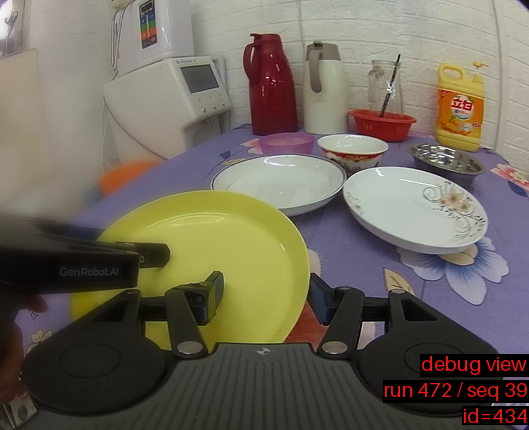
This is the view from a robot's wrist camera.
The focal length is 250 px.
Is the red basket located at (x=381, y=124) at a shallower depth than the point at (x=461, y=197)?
no

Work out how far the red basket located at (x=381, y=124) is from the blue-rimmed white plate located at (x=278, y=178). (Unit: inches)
13.9 in

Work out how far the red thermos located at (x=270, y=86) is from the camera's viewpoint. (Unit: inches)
24.3 in

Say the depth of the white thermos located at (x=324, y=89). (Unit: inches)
22.2 in

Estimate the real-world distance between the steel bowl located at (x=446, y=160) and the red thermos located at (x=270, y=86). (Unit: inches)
19.2 in

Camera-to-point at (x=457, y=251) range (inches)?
6.8 in

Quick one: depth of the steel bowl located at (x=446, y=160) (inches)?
13.6 in

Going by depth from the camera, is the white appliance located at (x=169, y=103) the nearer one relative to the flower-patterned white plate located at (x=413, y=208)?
no

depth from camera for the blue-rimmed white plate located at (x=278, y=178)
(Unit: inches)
14.1 in

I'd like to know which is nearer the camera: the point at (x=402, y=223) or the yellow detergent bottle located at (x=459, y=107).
the point at (x=402, y=223)

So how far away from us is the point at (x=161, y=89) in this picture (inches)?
25.6 in

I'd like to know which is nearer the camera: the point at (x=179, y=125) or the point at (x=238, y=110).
the point at (x=179, y=125)

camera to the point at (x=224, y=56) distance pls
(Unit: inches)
29.8 in

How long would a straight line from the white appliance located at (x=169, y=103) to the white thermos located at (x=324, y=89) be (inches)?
18.4 in

